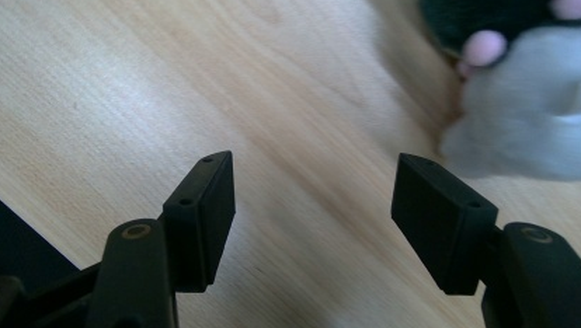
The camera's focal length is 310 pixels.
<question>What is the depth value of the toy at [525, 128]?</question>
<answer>3.3 inches</answer>
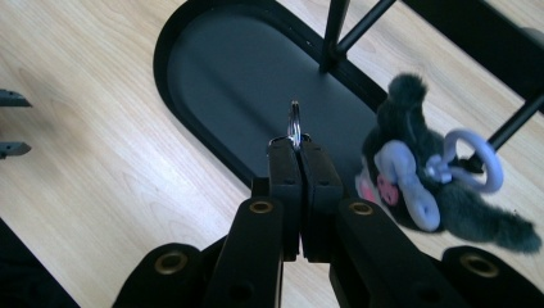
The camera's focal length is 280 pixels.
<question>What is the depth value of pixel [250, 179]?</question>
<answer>11.6 inches</answer>
